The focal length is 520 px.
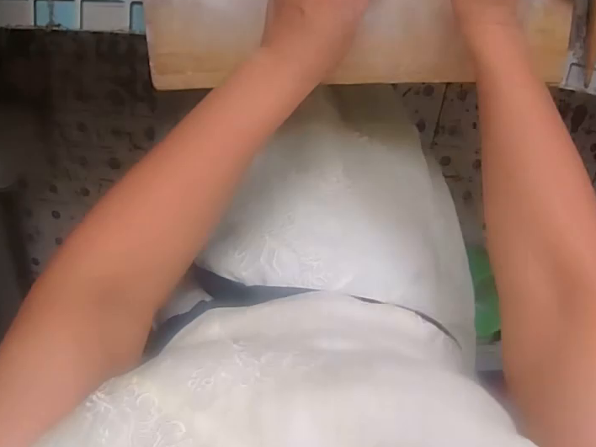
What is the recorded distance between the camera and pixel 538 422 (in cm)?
26.0

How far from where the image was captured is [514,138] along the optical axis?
332 mm

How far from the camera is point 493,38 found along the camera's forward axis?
343mm

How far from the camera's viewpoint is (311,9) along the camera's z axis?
33.9 cm

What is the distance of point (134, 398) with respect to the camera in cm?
22.0

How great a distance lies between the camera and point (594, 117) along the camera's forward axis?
1.34m

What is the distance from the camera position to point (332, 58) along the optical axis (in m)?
0.36

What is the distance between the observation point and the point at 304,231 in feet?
1.41

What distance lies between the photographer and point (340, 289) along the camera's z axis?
0.39 m
